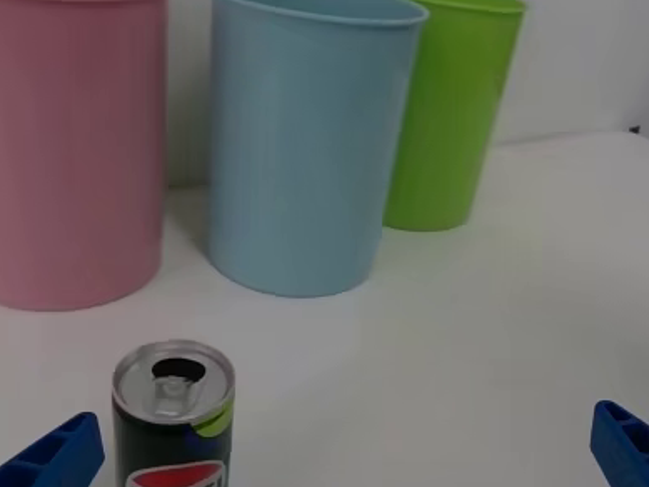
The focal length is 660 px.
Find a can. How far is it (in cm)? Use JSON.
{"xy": [174, 454], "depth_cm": 27.3}
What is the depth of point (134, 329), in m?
0.47
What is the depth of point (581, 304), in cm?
58.2
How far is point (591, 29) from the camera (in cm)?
87.7
